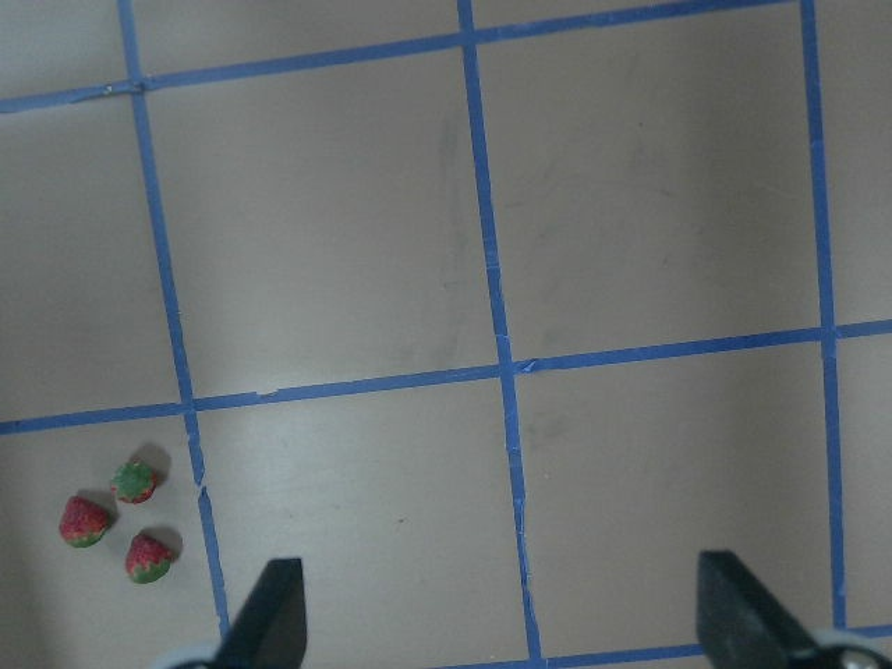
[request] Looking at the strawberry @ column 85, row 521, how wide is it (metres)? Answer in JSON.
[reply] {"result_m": 0.033}
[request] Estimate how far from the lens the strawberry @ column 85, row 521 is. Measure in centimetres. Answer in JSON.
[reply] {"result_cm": 49.1}
